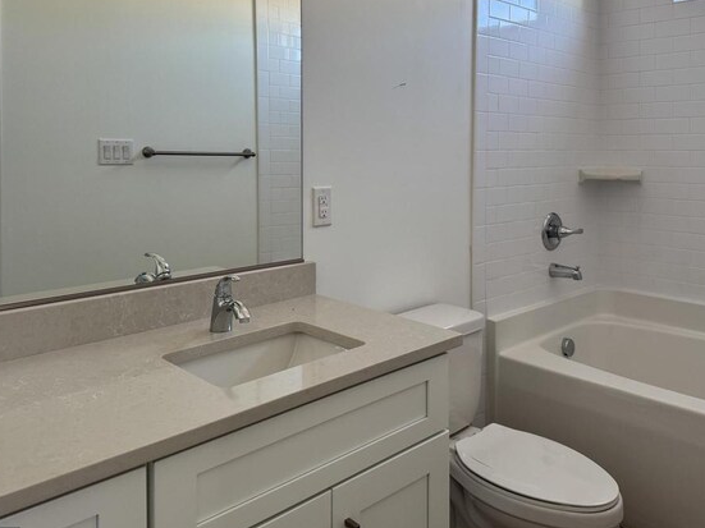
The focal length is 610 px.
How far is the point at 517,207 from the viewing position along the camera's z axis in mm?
2503

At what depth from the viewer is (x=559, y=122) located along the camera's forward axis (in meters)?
2.72

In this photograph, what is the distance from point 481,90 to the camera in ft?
7.49

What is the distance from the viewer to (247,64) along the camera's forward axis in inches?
65.2

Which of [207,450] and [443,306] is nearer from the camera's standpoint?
[207,450]

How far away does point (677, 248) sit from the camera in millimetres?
2807

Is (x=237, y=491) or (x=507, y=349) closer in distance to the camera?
(x=237, y=491)

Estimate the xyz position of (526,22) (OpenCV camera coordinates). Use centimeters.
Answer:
(70, -97, 247)

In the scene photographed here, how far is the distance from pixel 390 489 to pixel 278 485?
1.02 ft

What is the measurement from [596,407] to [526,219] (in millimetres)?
807

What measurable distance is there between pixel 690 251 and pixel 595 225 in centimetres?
42

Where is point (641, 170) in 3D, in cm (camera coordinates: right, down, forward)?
(133, -43, 286)

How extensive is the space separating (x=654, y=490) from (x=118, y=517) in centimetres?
179

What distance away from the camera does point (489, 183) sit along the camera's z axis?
2.36 meters

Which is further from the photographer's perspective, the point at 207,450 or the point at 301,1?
the point at 301,1

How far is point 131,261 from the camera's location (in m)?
1.46

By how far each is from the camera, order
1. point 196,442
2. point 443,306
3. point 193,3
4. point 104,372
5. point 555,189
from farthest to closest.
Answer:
1. point 555,189
2. point 443,306
3. point 193,3
4. point 104,372
5. point 196,442

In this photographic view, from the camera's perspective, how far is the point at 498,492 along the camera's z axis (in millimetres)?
1661

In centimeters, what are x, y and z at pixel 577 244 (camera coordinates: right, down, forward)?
(105, -9, 291)

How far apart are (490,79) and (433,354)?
1356mm

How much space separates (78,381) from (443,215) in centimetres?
143

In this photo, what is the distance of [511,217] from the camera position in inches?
97.4

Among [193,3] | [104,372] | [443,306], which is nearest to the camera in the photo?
[104,372]
